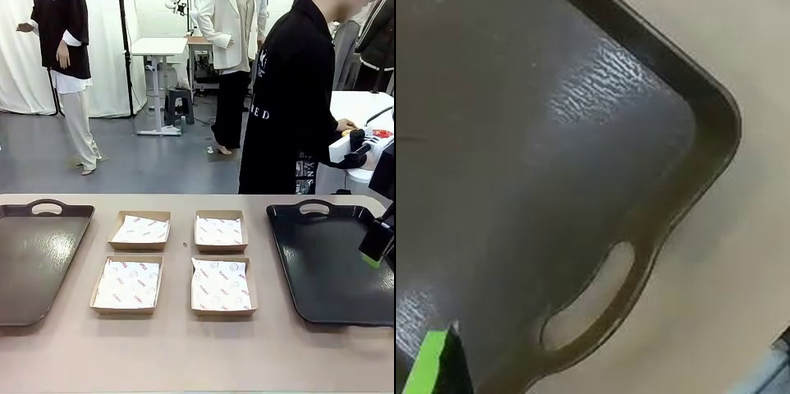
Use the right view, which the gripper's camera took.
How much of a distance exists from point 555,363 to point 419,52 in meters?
0.198

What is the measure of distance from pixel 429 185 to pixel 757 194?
195 millimetres

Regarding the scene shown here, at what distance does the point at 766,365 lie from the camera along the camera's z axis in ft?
1.641

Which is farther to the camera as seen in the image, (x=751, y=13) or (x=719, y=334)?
(x=719, y=334)

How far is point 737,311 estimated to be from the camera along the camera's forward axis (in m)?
0.375

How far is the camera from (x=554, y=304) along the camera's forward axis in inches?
14.96

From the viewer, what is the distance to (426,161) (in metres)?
0.366

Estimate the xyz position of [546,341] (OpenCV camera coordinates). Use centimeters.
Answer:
(-2.9, 9.0, 38.4)

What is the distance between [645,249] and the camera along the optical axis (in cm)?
34.6

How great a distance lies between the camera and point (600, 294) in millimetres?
375

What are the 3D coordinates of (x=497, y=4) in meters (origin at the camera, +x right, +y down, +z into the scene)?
(-0.056, -0.108, 0.342)

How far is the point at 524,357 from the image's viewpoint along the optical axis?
384 mm

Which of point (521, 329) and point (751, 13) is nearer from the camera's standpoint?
point (751, 13)

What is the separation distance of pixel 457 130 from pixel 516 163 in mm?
40

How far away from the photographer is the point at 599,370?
1.284 feet

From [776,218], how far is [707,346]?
3.61 inches

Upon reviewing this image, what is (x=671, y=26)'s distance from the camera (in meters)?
0.342

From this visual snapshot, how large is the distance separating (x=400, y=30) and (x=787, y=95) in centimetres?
23.1

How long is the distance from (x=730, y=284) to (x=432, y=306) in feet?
0.609

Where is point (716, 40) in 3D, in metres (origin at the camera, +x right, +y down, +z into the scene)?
(0.069, -0.088, 0.342)
